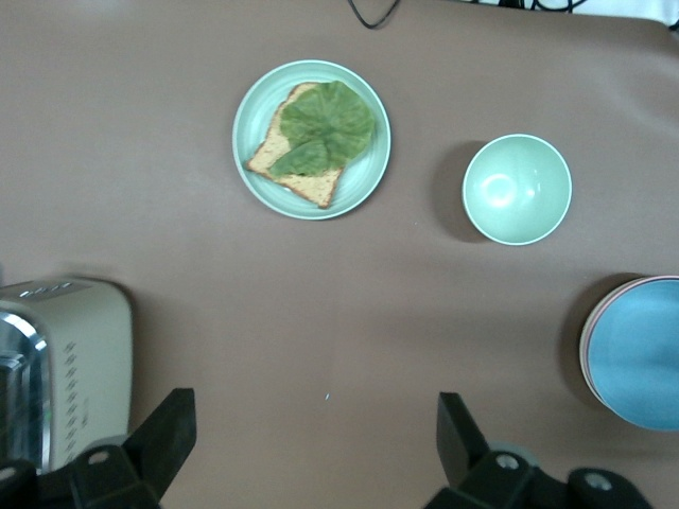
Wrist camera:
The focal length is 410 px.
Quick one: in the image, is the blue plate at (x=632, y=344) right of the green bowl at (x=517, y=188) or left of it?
Right.
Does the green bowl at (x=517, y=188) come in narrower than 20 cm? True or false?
True.
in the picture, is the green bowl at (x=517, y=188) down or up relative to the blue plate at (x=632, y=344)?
Up.
